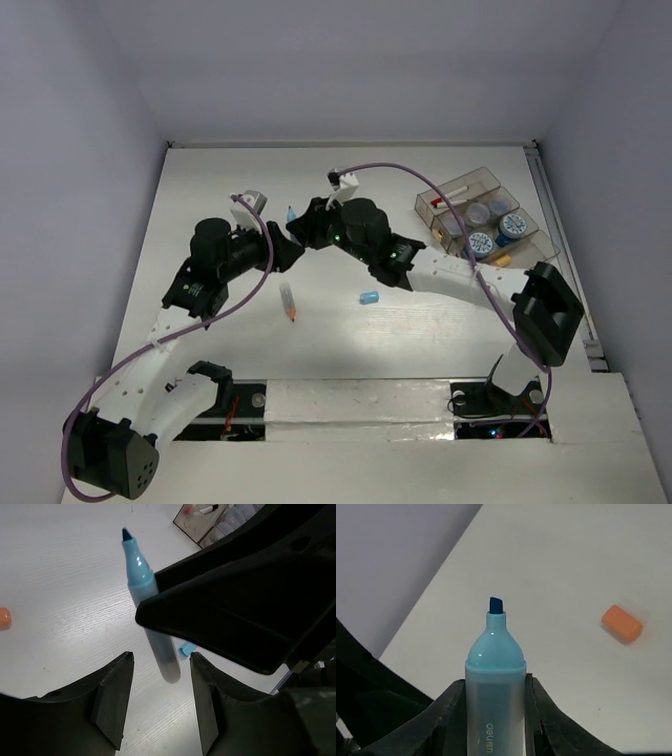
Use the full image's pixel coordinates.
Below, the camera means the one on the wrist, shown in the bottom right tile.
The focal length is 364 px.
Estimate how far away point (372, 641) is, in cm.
60.0
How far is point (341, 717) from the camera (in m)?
0.176
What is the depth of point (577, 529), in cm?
46.4
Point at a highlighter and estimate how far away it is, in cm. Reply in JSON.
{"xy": [494, 722], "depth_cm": 14.0}
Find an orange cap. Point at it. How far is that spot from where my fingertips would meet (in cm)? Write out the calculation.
Where the fingertips would meet: at (496, 688), depth ≈ 14.9 cm
Orange cap: at (622, 624), depth ≈ 36.3 cm
Ahead = object depth - fingertip depth = 36.3 - 14.9 = 21.4 cm
Right of the fingertips ≈ 11.9 cm
Down from the fingertips ≈ -3.6 cm
Total distance = √(ahead² + right² + down²) = √(21.4² + 11.9² + (-3.6)²) = 24.7 cm
